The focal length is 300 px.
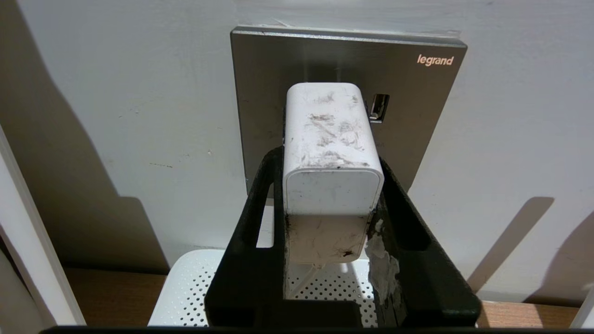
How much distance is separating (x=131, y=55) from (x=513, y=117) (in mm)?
169

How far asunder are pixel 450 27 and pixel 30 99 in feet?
0.633

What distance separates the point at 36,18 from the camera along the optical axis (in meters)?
0.121

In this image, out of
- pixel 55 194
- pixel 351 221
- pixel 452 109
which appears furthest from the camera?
pixel 55 194

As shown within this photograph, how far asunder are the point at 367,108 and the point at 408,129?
0.022 meters

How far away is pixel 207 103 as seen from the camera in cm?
14.0

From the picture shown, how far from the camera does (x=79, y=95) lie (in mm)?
143

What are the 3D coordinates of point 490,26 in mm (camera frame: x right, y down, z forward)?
(70, -53, 109)

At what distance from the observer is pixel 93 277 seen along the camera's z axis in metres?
0.245

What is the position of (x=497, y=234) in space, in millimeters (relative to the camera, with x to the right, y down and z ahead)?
(124, 39, 185)

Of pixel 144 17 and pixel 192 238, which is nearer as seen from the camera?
pixel 144 17

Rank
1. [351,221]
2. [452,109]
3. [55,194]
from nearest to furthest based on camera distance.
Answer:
[351,221], [452,109], [55,194]

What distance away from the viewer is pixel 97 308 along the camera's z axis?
227 millimetres

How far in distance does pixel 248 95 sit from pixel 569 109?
0.137 meters

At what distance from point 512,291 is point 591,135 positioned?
5.75 inches

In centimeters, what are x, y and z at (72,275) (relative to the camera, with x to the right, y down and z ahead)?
(-18.8, 8.7, 24.7)

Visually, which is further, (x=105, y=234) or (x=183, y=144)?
(x=105, y=234)

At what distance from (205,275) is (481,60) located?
200mm

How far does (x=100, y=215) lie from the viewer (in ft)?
0.681

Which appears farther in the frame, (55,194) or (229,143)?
(55,194)

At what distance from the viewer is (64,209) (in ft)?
0.675

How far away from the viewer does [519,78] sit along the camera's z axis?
0.396ft

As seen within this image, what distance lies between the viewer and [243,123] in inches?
5.29
